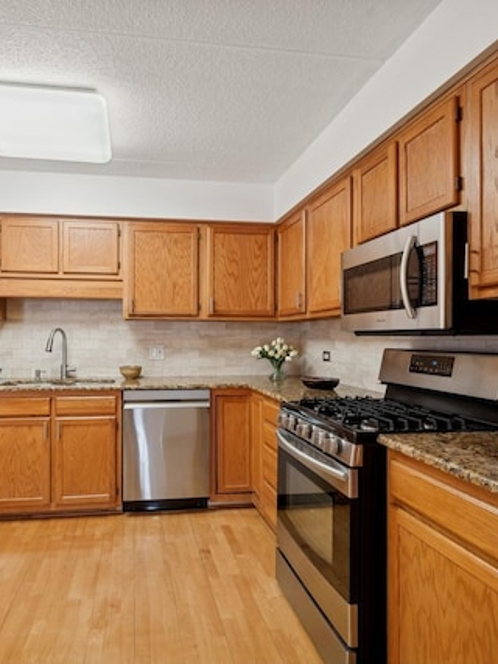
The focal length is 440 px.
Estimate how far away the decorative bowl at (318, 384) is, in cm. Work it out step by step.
Edge pixels: (301, 381), (339, 383)
Physical span ~ 24.7 cm
Span in the image = sqrt((339 - 301)**2 + (383 - 381)**2) = 38 px
Distance from the camera = focal length * physical span / span in the image = 440 * 24.7 / 38 = 286.0 cm
